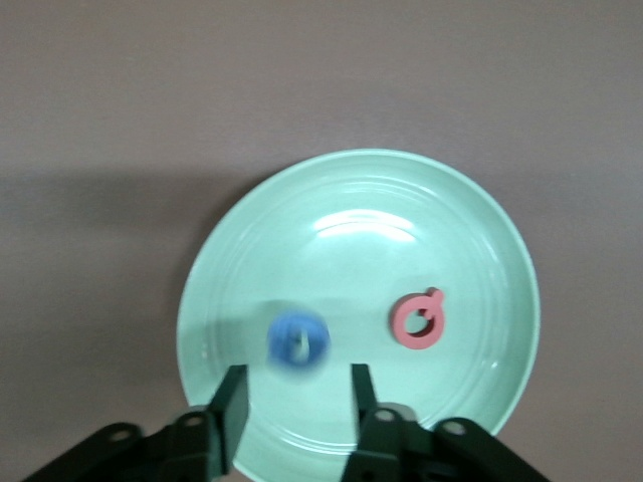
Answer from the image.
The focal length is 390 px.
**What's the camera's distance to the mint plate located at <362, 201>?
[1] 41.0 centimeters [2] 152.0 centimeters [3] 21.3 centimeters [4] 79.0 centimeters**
3

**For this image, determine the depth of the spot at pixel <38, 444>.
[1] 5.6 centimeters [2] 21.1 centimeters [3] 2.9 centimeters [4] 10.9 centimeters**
2

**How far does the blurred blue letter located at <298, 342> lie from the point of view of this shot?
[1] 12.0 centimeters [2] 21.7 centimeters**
2

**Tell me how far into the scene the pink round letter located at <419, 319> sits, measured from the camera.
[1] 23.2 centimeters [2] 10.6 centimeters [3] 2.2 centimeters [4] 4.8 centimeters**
1

